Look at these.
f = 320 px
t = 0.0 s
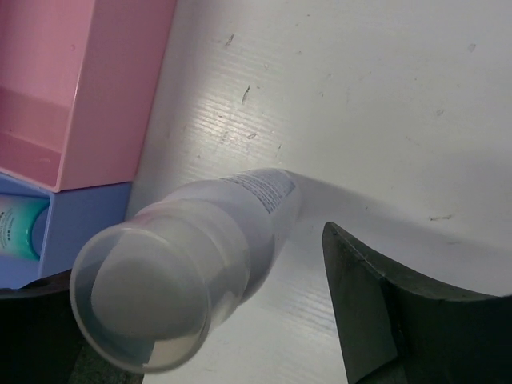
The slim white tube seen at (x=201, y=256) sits 71 mm from the camera.
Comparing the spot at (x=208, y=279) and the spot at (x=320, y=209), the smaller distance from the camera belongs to the spot at (x=208, y=279).
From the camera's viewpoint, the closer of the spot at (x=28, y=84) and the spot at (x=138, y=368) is the spot at (x=138, y=368).
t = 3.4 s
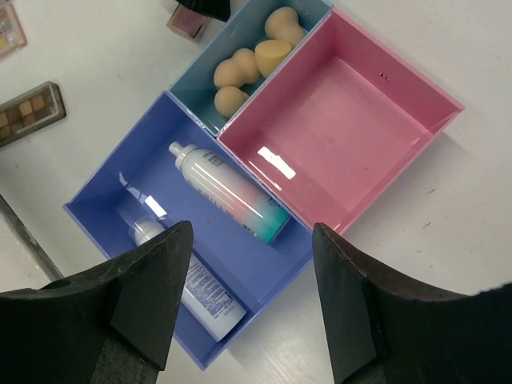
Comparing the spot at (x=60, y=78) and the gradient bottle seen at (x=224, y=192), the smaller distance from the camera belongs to the gradient bottle seen at (x=224, y=192).
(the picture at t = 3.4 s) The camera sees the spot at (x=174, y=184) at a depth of 385 mm.
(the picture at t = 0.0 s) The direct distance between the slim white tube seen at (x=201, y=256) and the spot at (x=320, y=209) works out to 148 mm.
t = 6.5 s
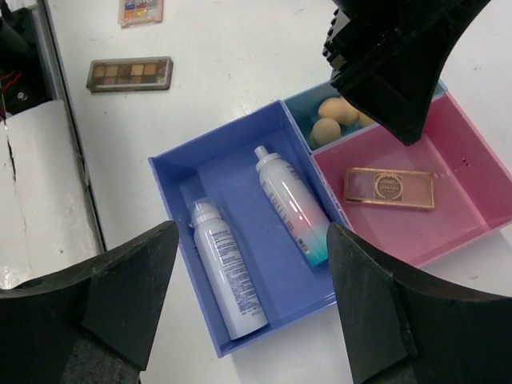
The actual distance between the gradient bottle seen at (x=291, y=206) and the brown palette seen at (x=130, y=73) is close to 333 mm.
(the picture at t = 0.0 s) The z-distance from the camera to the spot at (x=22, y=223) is 204 mm.
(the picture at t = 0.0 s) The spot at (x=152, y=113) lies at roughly 227 mm from the camera.
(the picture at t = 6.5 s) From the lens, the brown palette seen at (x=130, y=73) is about 478 mm away.
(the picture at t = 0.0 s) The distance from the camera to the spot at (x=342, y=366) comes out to 218 mm.
